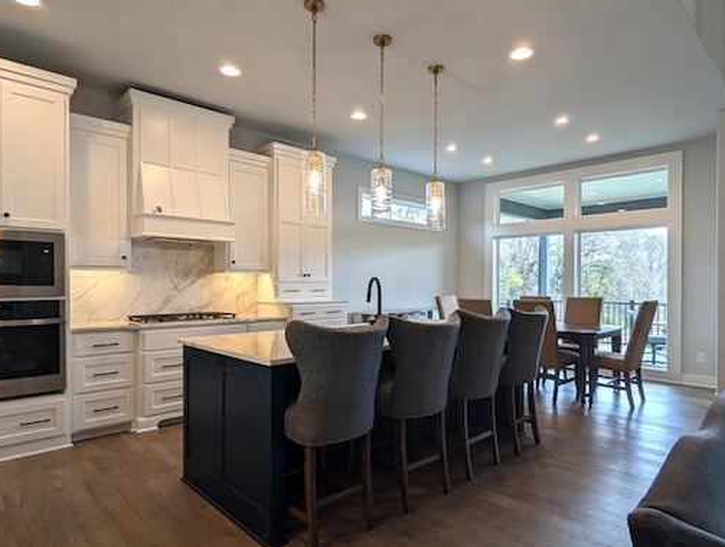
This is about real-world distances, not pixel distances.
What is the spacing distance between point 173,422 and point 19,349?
1324 millimetres

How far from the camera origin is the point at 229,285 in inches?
198

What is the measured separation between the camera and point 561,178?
669cm

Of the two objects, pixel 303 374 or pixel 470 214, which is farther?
pixel 470 214

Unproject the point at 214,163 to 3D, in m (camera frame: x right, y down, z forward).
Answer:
(-1.44, -1.06, 4.45)

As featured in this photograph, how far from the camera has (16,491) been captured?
106 inches

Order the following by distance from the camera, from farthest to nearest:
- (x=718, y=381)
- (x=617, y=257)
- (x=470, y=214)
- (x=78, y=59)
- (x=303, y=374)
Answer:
1. (x=470, y=214)
2. (x=617, y=257)
3. (x=718, y=381)
4. (x=78, y=59)
5. (x=303, y=374)

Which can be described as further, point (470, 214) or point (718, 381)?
point (470, 214)

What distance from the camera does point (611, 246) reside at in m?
6.28

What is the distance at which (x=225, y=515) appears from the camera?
2.39 m

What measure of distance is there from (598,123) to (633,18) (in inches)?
85.0

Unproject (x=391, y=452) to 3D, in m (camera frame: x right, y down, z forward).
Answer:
(0.20, 1.22, 3.04)

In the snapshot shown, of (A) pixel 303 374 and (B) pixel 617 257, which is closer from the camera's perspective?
(A) pixel 303 374

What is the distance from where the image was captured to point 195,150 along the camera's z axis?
4.33 m

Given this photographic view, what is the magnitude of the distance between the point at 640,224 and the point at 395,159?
3411mm

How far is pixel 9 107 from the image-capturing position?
3.28 meters

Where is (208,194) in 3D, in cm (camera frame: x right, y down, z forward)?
(-147, -75, 438)

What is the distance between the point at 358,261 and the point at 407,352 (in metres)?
4.09

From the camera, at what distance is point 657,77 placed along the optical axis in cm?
375

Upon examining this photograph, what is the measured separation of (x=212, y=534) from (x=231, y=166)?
3.50m

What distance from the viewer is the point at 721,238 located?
168 inches

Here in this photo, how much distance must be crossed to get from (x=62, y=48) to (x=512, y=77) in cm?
345

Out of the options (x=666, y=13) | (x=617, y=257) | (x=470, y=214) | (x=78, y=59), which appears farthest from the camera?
(x=470, y=214)
